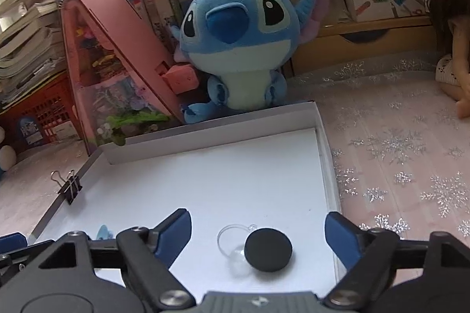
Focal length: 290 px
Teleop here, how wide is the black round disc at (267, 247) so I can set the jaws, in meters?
0.033

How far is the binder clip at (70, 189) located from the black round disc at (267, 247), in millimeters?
259

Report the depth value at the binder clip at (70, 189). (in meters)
0.298

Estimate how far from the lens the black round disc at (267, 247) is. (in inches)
7.6

